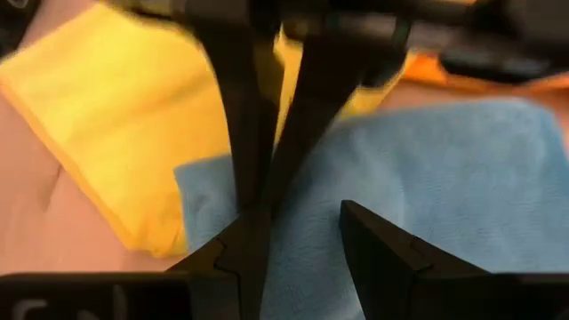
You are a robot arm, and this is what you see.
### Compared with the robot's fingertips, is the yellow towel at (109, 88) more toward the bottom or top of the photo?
The yellow towel at (109, 88) is nearer the top of the photo than the robot's fingertips.

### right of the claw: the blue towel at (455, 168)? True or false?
True.

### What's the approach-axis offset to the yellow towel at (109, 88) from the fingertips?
Something like 3.6 inches.

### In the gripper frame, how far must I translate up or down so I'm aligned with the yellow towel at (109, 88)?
The gripper should go 1.4 inches up.

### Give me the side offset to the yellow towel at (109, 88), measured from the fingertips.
From here, 4.8 inches to the left.

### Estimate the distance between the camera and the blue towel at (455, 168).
Approximately 5.9 inches.

